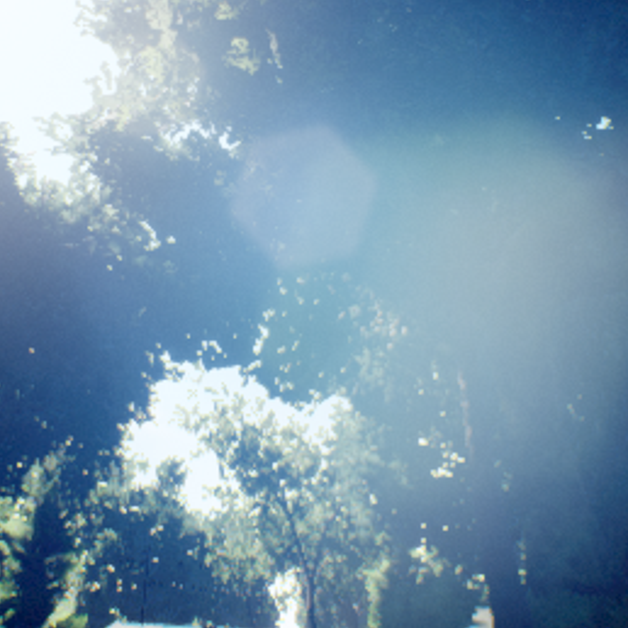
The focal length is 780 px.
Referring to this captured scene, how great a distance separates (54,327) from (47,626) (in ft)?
146

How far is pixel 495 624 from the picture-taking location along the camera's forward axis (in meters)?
20.2

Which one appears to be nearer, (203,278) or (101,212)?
(203,278)

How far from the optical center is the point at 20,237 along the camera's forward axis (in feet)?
107

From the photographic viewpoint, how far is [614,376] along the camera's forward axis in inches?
1368

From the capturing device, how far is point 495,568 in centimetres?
2046

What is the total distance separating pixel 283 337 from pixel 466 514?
15235 mm

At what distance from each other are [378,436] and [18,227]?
21.0 m

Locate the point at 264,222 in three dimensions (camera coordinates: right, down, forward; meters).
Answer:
(-1.60, -2.94, 24.07)

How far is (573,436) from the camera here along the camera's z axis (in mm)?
37053

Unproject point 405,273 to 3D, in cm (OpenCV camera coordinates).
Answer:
(305, -165, 2813)

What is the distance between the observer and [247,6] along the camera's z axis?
2469 centimetres

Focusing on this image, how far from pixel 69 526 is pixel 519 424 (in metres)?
53.0

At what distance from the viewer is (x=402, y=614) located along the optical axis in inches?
766

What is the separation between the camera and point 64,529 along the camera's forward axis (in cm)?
6867

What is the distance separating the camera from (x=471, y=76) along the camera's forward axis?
23362mm

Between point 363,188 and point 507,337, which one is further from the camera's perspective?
point 507,337

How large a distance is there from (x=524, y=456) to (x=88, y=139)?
19.7 meters

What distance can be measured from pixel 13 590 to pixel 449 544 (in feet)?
141

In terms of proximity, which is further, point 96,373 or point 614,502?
point 614,502

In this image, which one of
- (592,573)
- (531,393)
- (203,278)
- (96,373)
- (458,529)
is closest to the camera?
(592,573)

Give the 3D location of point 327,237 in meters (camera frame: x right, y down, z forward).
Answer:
(0.33, -2.46, 23.73)

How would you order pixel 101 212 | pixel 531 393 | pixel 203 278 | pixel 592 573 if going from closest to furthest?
1. pixel 592 573
2. pixel 531 393
3. pixel 203 278
4. pixel 101 212
